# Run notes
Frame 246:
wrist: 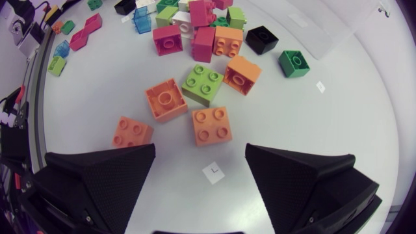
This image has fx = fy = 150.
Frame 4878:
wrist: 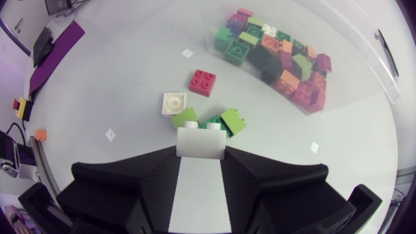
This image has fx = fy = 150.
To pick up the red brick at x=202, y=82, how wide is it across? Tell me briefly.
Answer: The physical width of the red brick at x=202, y=82 comes out to 3.3 cm.
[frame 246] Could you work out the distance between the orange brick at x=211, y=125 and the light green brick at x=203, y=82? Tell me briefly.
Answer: From the orange brick at x=211, y=125 to the light green brick at x=203, y=82 it is 4.3 cm.
